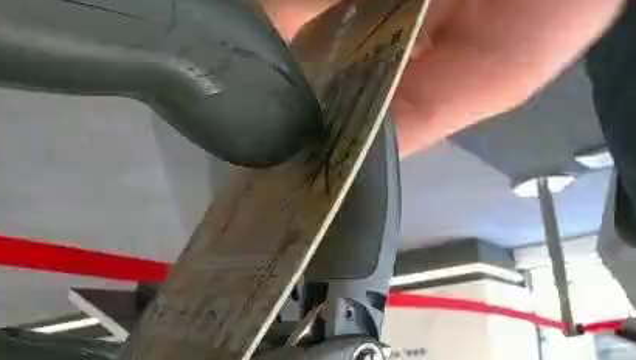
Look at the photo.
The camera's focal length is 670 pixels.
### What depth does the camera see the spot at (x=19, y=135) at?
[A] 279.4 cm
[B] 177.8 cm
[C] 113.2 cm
A

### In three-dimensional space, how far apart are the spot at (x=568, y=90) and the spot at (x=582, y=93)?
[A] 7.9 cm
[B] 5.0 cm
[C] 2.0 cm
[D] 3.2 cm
A

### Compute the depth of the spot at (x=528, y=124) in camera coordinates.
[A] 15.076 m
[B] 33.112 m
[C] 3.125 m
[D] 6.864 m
C

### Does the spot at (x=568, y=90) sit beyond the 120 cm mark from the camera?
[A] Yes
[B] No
A

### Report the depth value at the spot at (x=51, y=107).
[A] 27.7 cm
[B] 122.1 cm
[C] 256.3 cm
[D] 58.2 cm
C

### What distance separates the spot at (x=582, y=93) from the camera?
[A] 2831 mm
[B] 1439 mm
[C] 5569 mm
A

